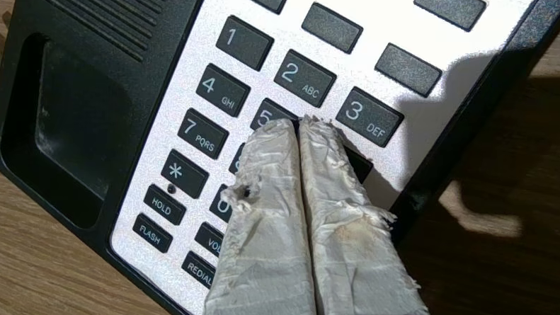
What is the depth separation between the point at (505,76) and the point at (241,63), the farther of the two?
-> 0.02 m
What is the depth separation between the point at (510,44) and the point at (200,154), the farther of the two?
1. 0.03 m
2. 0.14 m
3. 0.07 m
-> 1.
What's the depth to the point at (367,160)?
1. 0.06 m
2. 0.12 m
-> 2.
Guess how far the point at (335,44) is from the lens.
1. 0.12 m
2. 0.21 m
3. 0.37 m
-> 1.
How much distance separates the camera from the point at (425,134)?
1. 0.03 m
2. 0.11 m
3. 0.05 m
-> 2.
